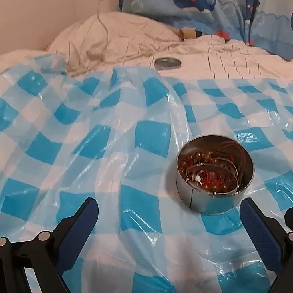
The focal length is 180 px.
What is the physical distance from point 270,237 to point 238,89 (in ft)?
1.532

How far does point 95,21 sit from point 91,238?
855mm

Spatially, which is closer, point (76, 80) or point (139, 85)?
point (139, 85)

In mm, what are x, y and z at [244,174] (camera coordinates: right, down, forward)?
(119, 34, 190)

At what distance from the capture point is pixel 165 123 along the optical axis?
266mm

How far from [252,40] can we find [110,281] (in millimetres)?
1149

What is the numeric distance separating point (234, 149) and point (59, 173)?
0.247 m

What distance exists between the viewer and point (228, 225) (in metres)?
0.183

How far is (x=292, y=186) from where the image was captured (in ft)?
0.623

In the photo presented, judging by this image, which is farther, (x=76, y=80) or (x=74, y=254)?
(x=76, y=80)

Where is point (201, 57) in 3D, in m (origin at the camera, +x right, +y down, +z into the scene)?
(0.220, -0.368, 0.638)

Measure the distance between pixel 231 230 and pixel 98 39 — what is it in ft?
2.513

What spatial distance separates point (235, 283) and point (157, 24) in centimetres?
106.9

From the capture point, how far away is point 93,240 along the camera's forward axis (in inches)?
7.24

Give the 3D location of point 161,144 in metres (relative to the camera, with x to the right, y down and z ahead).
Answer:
(0.021, -0.002, 0.245)

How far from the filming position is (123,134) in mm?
261

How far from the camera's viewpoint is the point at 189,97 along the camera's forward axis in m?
0.383

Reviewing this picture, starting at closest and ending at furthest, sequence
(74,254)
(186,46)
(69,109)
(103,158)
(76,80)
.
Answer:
(74,254) < (103,158) < (69,109) < (76,80) < (186,46)

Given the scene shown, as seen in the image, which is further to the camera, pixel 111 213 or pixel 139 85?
pixel 139 85

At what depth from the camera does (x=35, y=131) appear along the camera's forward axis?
0.899 ft

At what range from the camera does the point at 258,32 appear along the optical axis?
691 millimetres

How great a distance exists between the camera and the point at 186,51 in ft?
2.250

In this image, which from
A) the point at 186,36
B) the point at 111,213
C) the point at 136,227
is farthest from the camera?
the point at 186,36
